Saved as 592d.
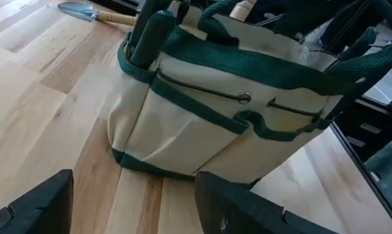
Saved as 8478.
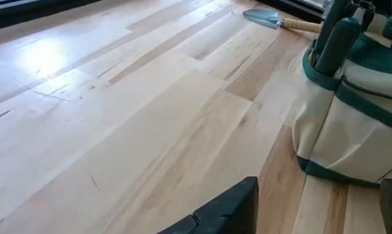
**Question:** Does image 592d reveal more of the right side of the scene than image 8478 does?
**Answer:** Yes.

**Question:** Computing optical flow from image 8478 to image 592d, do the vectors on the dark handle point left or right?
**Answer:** Left.

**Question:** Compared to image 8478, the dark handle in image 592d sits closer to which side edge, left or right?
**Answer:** Left.

